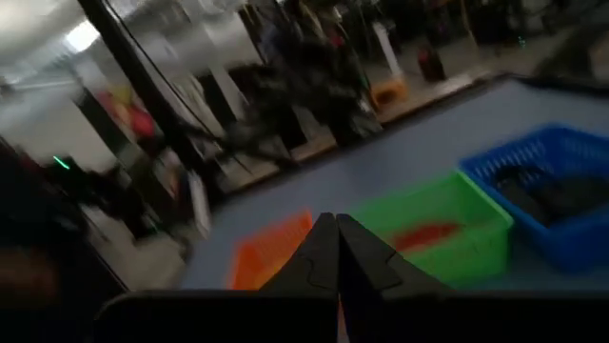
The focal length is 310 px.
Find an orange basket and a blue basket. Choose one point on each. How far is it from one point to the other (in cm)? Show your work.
Orange basket: at (265, 252), depth: about 42.5 cm
Blue basket: at (561, 149), depth: about 32.7 cm
Gap in the image plane: about 35.3 cm
Depth gap = 42.5 - 32.7 = 9.8 cm
Straight-line distance = sqrt(gap in the image plane^2 + depth gap^2) = sqrt(35.3^2 + 9.8^2) = 36.6 cm
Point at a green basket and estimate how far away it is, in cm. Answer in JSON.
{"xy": [466, 257], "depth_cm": 26.1}
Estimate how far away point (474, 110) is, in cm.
61.0
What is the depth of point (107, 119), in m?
3.293
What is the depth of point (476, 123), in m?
0.558
